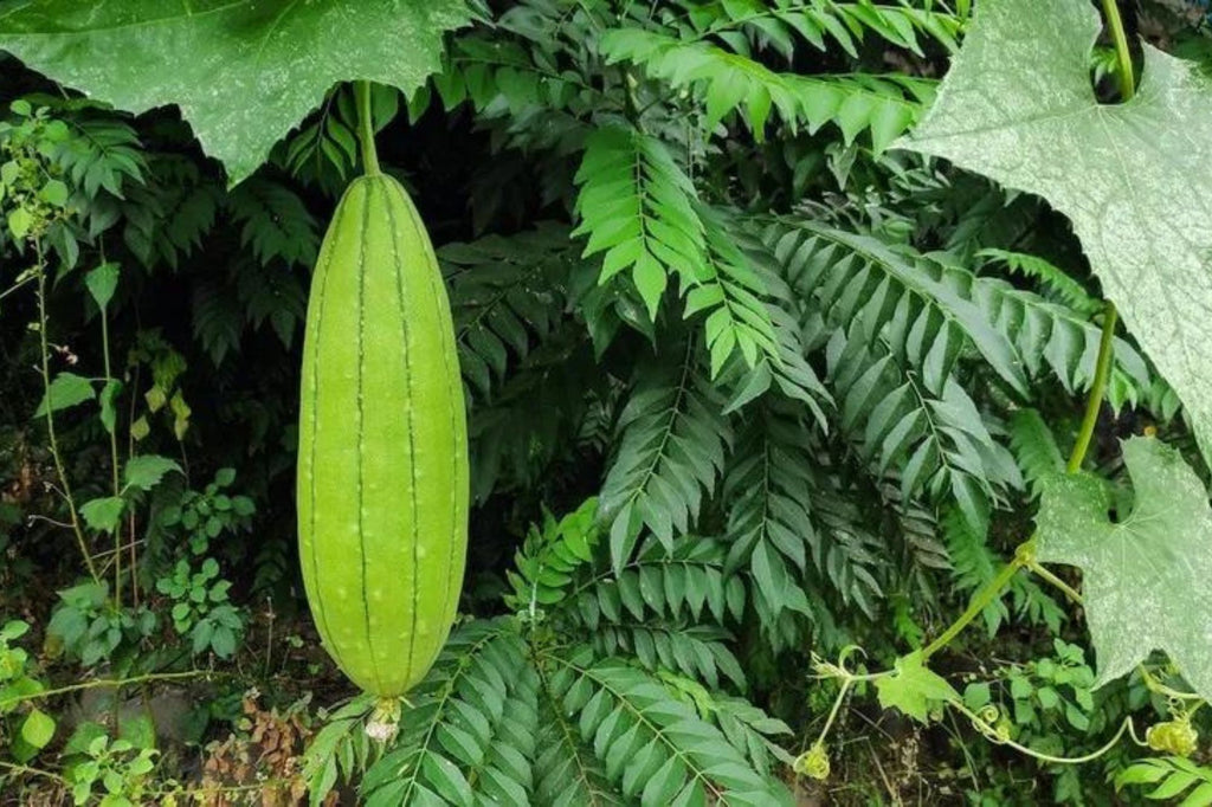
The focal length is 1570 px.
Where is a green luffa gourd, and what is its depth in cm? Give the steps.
Position in the image: (380, 443)
Endpoints: (369, 147), (385, 695)
Apparent size = √((385 - 369)² + (695 - 147)²) = 548 px
Physical size ≈ 29.9 cm
Depth = focal length × physical size / apparent size = 1570 × 29.9 / 548 = 85.7 cm
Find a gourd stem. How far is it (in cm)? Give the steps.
Position in the image: (1096, 389)
Endpoints: (1075, 472), (1114, 303)
Apparent size = √((1114 - 1075)² + (472 - 303)²) = 173 px
Physical size ≈ 9.7 cm
Depth = focal length × physical size / apparent size = 1570 × 9.7 / 173 = 88.0 cm
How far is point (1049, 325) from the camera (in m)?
1.34
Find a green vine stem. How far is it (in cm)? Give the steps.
Position in the image: (113, 445)
Endpoints: (103, 249), (120, 607)
Apparent size = √((120 - 103)² + (607 - 249)²) = 358 px
Physical size ≈ 36.4 cm
Depth = focal length × physical size / apparent size = 1570 × 36.4 / 358 = 159.6 cm
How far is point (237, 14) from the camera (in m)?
0.77
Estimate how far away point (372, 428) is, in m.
0.85
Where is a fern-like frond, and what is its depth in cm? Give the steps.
Position in the image: (773, 89)
Endpoints: (604, 50), (916, 117)
Apparent size = √((916 - 604)² + (117 - 50)²) = 319 px
Physical size ≈ 24.0 cm
Depth = focal length × physical size / apparent size = 1570 × 24.0 / 319 = 118.1 cm
